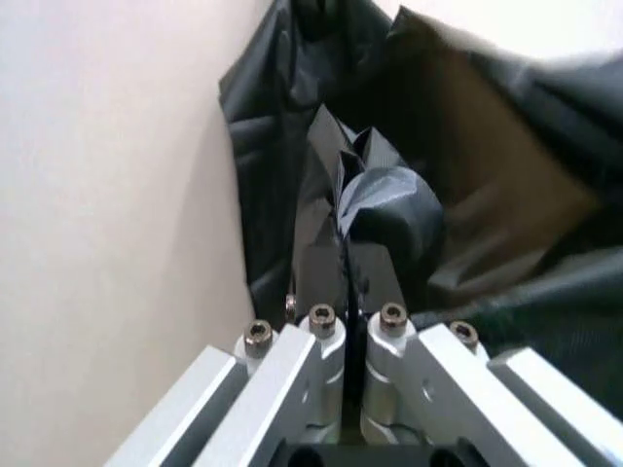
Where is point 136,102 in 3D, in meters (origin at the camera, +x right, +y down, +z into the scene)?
(-0.179, -0.103, 0.323)

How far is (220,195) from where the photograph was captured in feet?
1.21

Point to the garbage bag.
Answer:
(375,199)

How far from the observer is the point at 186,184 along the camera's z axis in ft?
1.16

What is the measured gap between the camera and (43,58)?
289 mm

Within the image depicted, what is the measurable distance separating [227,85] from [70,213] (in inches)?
7.28

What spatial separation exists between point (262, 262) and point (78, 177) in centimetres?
19.4

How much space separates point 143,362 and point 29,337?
0.348 ft

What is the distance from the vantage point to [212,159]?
1.184 ft

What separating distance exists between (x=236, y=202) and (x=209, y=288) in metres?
0.08

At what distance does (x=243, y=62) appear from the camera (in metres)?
0.31

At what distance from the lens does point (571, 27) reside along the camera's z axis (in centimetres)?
58.8

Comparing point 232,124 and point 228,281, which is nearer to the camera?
point 232,124

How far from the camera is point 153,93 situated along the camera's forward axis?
32.8 centimetres

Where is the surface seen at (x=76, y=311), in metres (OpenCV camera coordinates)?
(-0.242, 0.060, 0.323)

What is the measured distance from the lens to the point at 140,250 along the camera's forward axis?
34.1 centimetres
